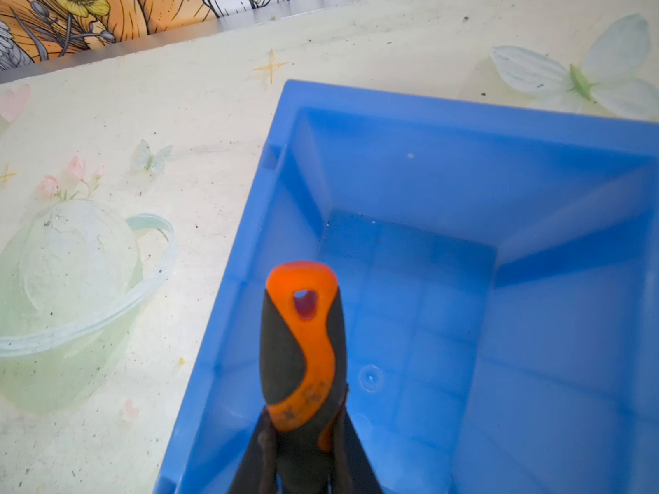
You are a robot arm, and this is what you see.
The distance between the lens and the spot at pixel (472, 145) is 12.1 cm.
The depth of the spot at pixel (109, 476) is 21.1 cm.
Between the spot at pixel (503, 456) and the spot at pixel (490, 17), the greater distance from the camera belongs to the spot at pixel (490, 17).
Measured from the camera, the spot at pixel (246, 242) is 11.6 cm away.
